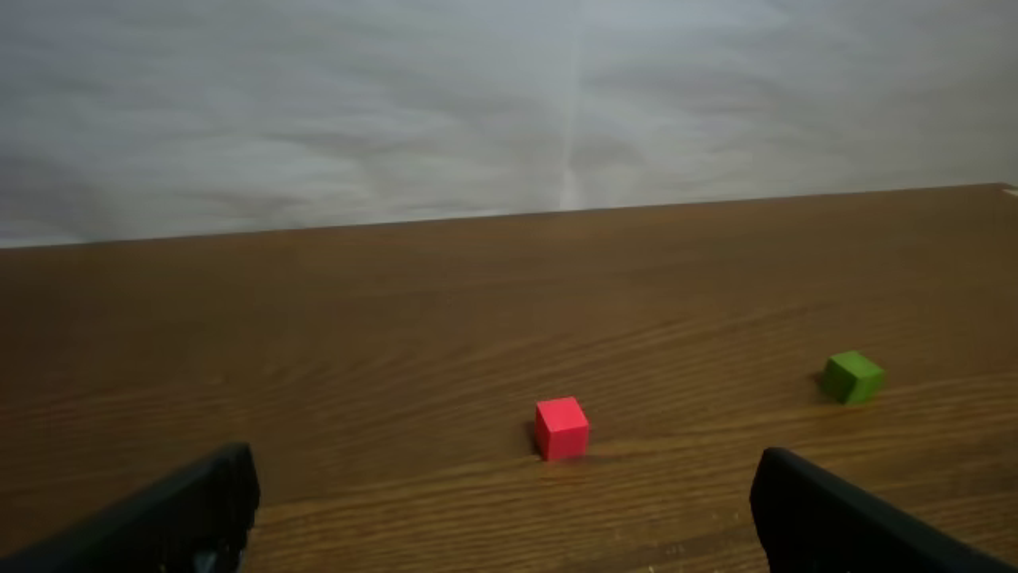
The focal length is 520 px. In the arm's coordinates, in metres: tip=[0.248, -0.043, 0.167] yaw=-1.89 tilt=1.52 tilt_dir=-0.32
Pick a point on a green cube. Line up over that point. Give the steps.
Green cube: pixel (853, 376)
Spot straight below the gripper: below the image
Offset right in the image ≈ 0.244 m
Offset up in the image ≈ 0.237 m
Image right, in the arm's axes = (cos(yaw), sin(yaw)) = (cos(-1.89), sin(-1.89)) = (-0.314, -0.949)
Image up, in the arm's axes = (-sin(yaw), cos(yaw)) = (0.949, -0.314)
Move = offset right × image right + offset up × image up = 0.244 × (-0.314, -0.949) + 0.237 × (0.949, -0.314) = (0.148, -0.306) m
New position = tip + move = (0.248, -0.043) + (0.148, -0.306) = (0.396, -0.349) m
Length of the move = √(0.148² + (-0.306)²) = 0.340 m
Lined up already (within 0.02 m)? 0.340 ≥ 0.02, so no
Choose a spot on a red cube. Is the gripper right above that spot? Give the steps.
Red cube: pixel (560, 428)
Spot straight below the gripper: below the image
Offset right in the image ≈ 0.031 m
Offset up in the image ≈ 0.163 m
Image right, in the arm's axes = (cos(yaw), sin(yaw)) = (cos(-1.89), sin(-1.89)) = (-0.314, -0.949)
Image up, in the arm's axes = (-sin(yaw), cos(yaw)) = (0.949, -0.314)
Move = offset right × image right + offset up × image up = 0.031 × (-0.314, -0.949) + 0.163 × (0.949, -0.314) = (0.145, -0.081) m
New position = tip + move = (0.248, -0.043) + (0.145, -0.081) = (0.393, -0.124) m
Length of the move = √(0.145² + (-0.081)²) = 0.166 m
Lined up (within 0.02 m)? 0.166 ≥ 0.02, so no
